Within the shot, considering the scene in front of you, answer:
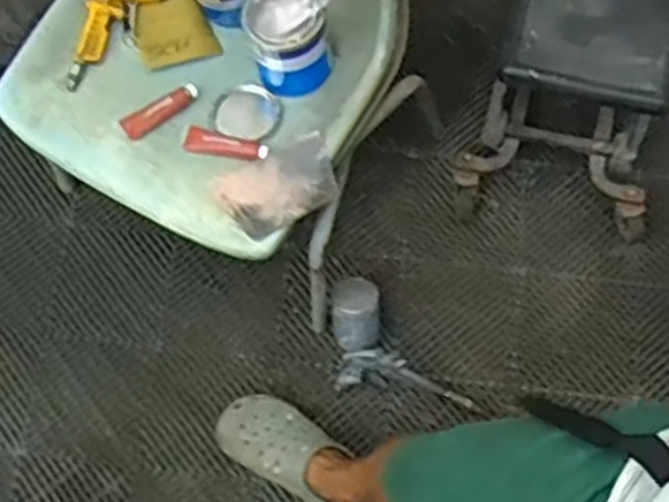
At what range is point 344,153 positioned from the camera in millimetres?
1132

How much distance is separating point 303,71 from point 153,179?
249mm

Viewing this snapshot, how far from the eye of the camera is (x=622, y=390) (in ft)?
4.782

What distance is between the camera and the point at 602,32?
1283mm

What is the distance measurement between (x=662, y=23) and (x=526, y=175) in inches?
14.22

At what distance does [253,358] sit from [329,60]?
1.833 feet

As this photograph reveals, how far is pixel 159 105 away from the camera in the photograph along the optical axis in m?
1.133

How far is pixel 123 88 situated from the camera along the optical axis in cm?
114.7

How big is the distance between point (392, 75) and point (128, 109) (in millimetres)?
355

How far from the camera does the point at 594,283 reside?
58.74 inches

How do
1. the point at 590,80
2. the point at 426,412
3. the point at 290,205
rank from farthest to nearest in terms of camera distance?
the point at 426,412, the point at 590,80, the point at 290,205

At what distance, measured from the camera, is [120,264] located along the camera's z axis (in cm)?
151.3

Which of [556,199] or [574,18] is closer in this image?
[574,18]

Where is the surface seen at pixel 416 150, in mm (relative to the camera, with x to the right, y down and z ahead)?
(148, -183, 1554)

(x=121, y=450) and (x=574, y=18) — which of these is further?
(x=121, y=450)

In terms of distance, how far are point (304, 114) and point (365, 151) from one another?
1.360ft

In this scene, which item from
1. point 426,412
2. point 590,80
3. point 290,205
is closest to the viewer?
point 290,205

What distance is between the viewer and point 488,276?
4.910 feet

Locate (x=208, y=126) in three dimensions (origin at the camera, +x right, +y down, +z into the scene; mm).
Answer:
(-169, -168, 1142)

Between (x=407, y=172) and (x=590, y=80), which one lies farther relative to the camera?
(x=407, y=172)

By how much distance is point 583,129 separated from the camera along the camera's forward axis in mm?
1448

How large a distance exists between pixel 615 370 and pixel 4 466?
104.0 cm

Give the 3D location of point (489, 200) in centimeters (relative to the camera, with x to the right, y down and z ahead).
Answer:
(27.6, -8.9, 152.5)
